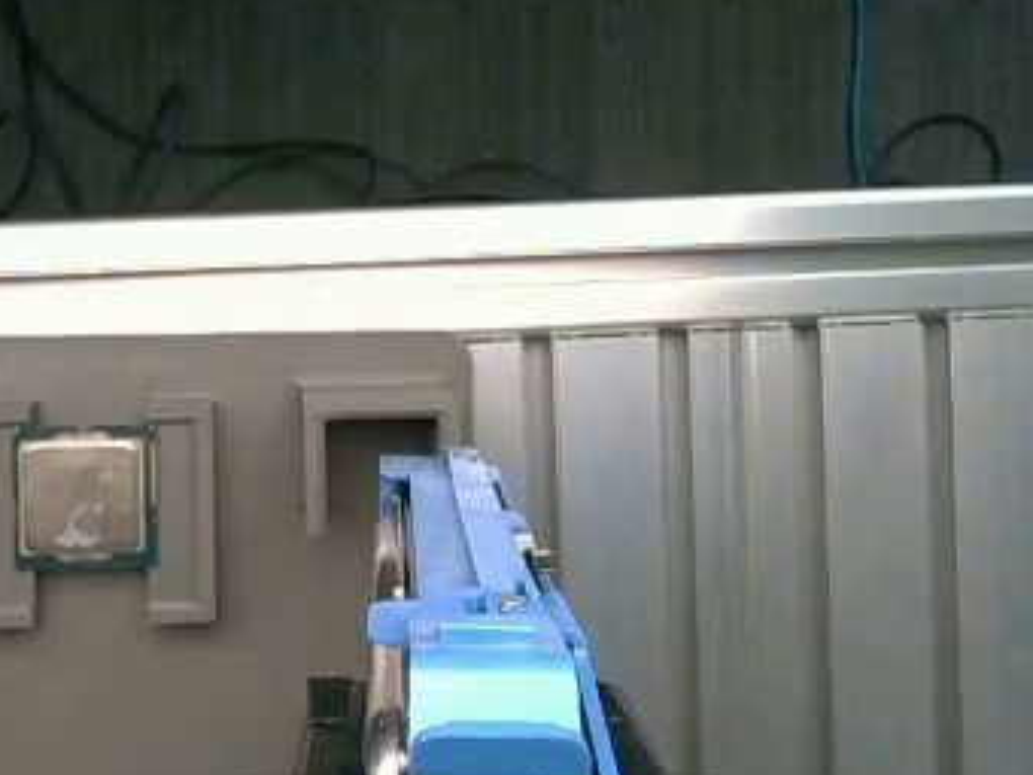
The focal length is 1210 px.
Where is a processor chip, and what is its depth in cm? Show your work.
Location: (83, 481)
Edge pixels: (83, 430), (83, 566)
Size in pixels = 566 - 430 = 136 px
Real size ≈ 3.6 cm
Depth = focal length * real size / size in pixels = 1210 * 3.6 / 136 = 32.0 cm
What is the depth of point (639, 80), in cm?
119.6
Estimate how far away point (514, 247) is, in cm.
34.2
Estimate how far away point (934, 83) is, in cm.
122.0
